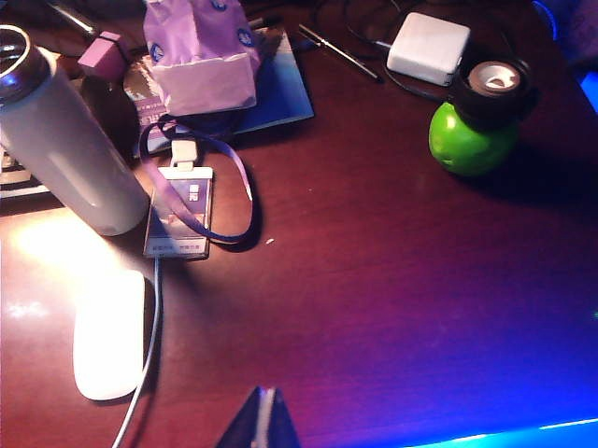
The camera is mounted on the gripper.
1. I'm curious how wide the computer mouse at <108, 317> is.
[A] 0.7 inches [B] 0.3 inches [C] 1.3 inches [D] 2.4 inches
D
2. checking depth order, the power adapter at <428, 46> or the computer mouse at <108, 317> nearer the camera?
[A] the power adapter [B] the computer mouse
B
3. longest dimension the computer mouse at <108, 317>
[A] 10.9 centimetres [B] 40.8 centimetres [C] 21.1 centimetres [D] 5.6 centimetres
A
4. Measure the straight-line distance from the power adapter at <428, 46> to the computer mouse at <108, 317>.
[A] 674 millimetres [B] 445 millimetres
B
